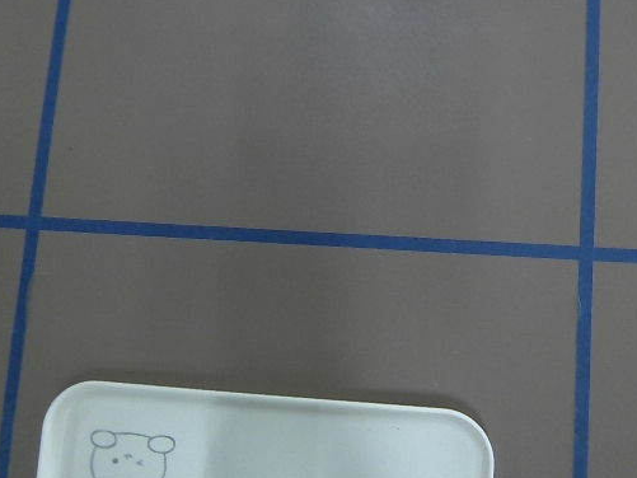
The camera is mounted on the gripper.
### Quick one: depth of the point at [342, 307] (cm)?
42.0

### What's the camera depth reading for the point at [41, 165] (cm)?
44.7

### Give me the depth of the point at [24, 22]. Report lengths in cm.
45.7

### What depth does the camera see the point at [228, 145] at (cm)?
43.6

### Find the distance between the point at [290, 443] and the camera. Report lengths in cm.
41.3

### For this image, determine the depth of the point at [332, 126]. Report lengths in cm.
43.0

### Tell me how far it is between the point at [24, 22] and the point at [71, 23]. Report lengths in cm.
3.7

### What is the depth value of the point at [71, 23] (cm)?
45.4

